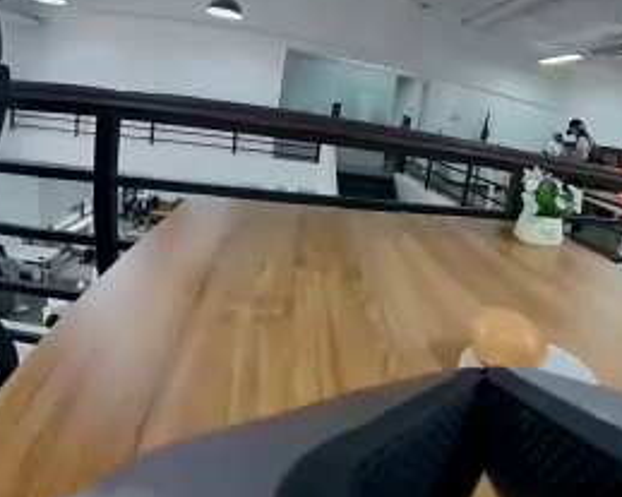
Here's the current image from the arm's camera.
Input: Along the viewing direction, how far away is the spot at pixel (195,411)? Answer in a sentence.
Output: From the lens, the spot at pixel (195,411) is about 31.3 centimetres away.
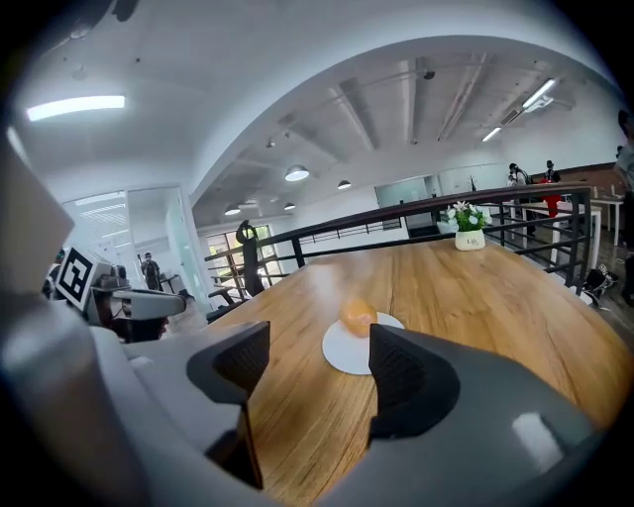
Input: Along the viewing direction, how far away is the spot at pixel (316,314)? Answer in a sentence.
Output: From the lens, the spot at pixel (316,314) is about 37.4 centimetres away.
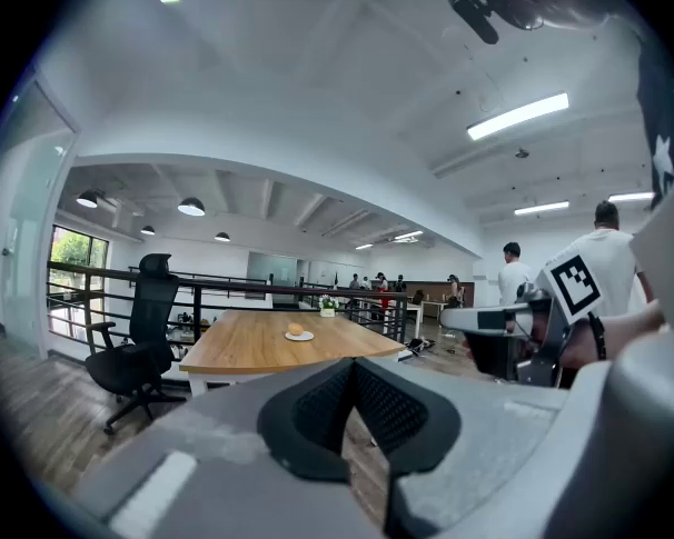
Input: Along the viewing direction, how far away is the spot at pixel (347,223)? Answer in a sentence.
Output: From the lens, the spot at pixel (347,223) is about 552.3 centimetres away.
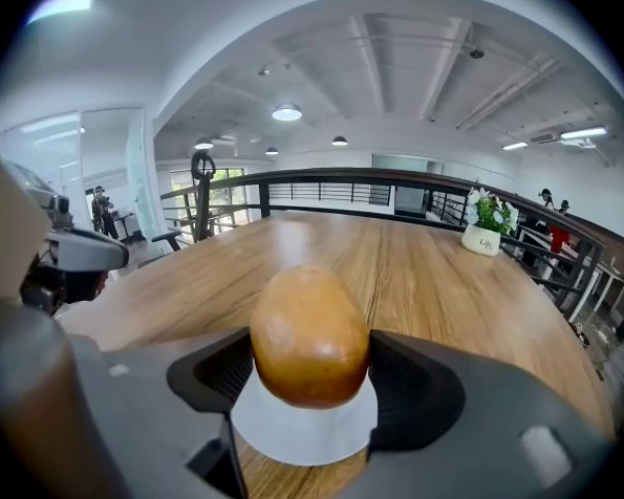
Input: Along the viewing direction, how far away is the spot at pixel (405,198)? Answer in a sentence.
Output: From the lens, the spot at pixel (405,198) is about 511.1 centimetres away.
